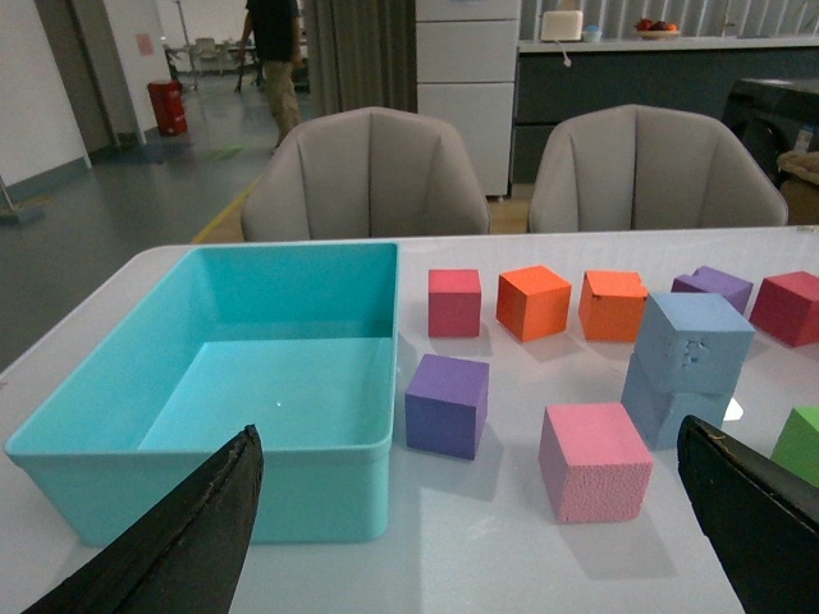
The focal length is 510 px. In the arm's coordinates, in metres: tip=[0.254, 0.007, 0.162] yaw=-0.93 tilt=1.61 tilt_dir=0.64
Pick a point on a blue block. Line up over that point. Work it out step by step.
Blue block: at (695, 339)
Where the gripper would land: below the picture
Offset right in the picture ≈ 0.210 m
Offset up in the picture ≈ 0.246 m
Picture right, in the arm's axes = (cos(yaw), sin(yaw)) = (cos(-0.93), sin(-0.93)) = (0.598, -0.802)
Picture up, in the arm's axes = (-sin(yaw), cos(yaw)) = (0.802, 0.598)
Move = offset right × picture right + offset up × picture up = 0.210 × (0.598, -0.802) + 0.246 × (0.802, 0.598) = (0.323, -0.021) m
New position = tip + move = (0.254, 0.007) + (0.323, -0.021) = (0.577, -0.014) m
Length of the move = √(0.323² + (-0.021)²) = 0.324 m
Lined up before moving (within 0.02 m)? 0.324 ≥ 0.02, so no
